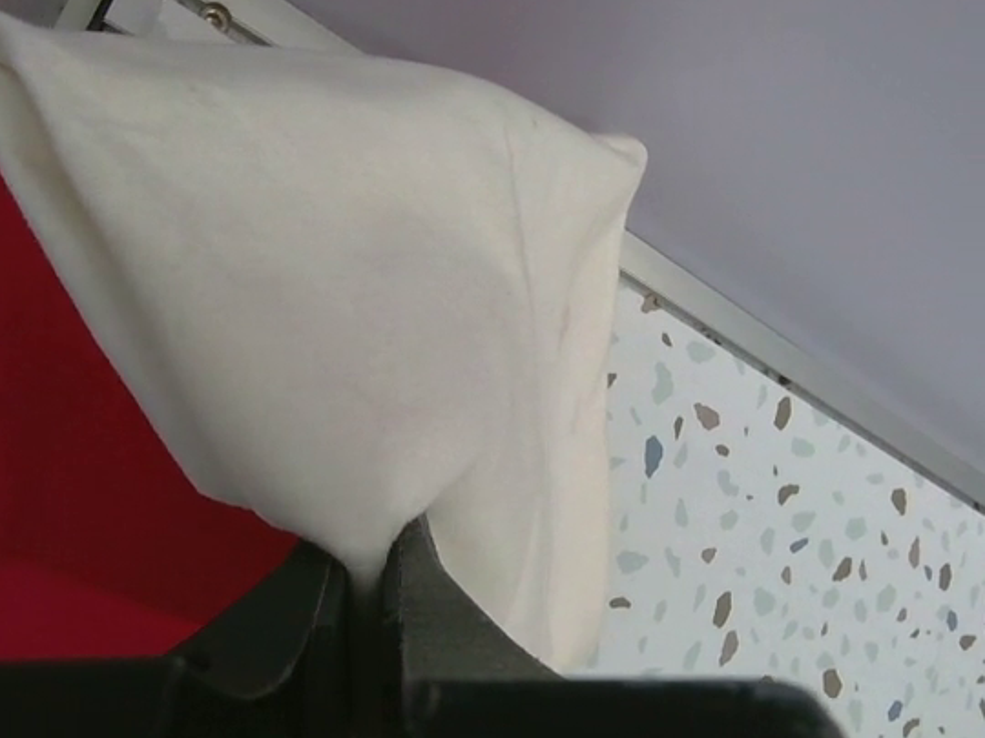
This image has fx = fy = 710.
Relative to the jaws, the side-to-side position of the cloth located at 338,263 is 0.006 m to the left.
